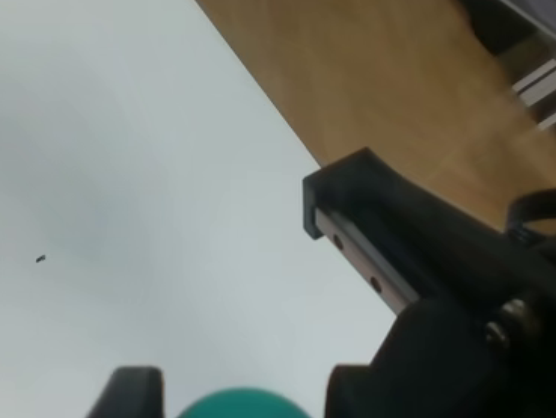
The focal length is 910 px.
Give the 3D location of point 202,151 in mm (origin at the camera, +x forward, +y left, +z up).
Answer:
(611, 51, 39)

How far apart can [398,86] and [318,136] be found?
684 millimetres

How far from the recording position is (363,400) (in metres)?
0.108

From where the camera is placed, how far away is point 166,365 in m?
0.482

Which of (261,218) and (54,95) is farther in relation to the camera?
(261,218)

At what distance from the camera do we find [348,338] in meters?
0.619

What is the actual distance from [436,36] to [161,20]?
3155 mm

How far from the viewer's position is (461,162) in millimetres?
3190

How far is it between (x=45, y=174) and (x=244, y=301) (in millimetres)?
146

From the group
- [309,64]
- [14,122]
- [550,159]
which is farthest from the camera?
[550,159]

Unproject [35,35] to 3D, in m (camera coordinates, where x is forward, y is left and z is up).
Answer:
(0.546, 0.147, 0.105)

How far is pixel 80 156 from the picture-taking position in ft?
1.702

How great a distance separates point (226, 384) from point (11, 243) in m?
0.144

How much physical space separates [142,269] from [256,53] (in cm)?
208.8

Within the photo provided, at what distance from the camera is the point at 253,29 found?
260.4cm

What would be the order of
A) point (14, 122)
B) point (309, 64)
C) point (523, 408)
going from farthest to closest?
1. point (309, 64)
2. point (14, 122)
3. point (523, 408)

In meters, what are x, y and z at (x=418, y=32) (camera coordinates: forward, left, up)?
(3.561, -0.535, 0.676)

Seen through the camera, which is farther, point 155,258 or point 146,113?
point 146,113

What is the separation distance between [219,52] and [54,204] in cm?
25.4

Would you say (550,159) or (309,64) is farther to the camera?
(550,159)

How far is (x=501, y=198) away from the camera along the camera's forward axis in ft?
10.723

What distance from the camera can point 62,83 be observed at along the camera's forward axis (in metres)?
0.542

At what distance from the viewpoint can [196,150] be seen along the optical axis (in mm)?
606
